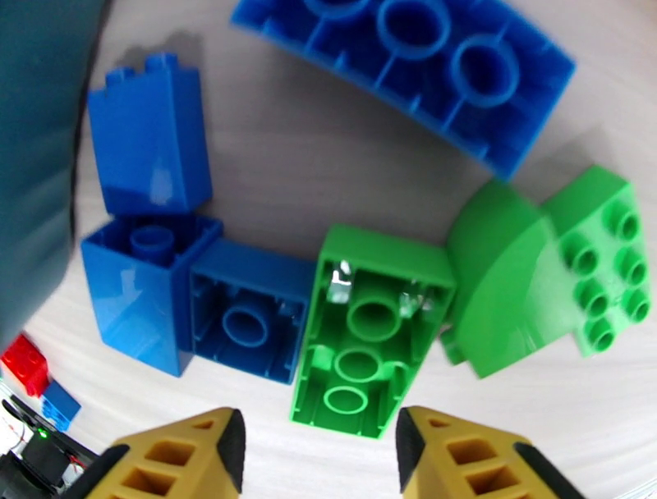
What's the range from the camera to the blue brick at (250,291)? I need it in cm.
8.7
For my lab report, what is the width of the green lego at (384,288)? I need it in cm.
2.9
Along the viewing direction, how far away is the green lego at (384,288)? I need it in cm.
7.8
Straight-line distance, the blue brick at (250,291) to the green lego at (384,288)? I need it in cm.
3.4
